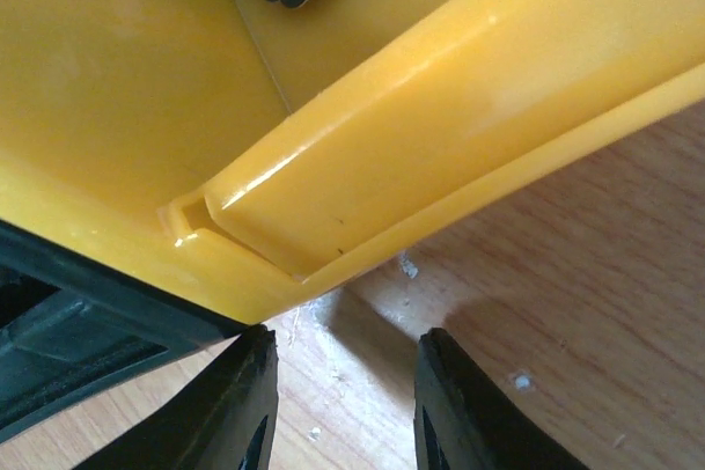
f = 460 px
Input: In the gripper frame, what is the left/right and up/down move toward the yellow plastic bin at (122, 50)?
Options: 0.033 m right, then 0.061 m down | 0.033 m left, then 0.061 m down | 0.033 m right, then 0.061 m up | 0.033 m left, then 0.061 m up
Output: 0.033 m left, then 0.061 m up
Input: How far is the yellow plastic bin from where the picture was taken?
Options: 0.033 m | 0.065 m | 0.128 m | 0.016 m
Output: 0.065 m
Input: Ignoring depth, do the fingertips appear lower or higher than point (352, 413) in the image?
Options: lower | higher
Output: higher
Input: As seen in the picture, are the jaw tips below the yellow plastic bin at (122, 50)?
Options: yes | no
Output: yes
